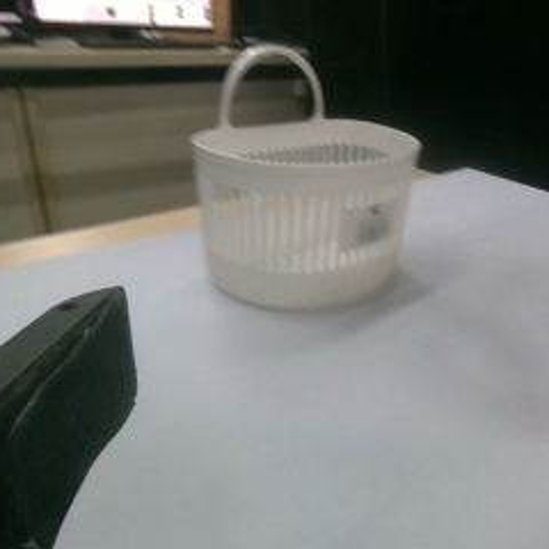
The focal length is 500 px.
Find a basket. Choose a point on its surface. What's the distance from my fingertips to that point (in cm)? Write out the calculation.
Where the fingertips would meet: at (354, 307), depth ≈ 11.4 cm
Basket: at (303, 181), depth ≈ 28.1 cm
Forward = object depth - fingertip depth = 28.1 - 11.4 = 16.7 cm
Right of the fingertips ≈ -1.5 cm
Down from the fingertips ≈ -6.0 cm
Total distance = √(forward² + right² + down²) = √(16.7² + (-1.5)² + (-6.0)²) = 17.8 cm
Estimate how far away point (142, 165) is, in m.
1.525
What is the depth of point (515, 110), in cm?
109.0
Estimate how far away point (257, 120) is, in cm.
164.7
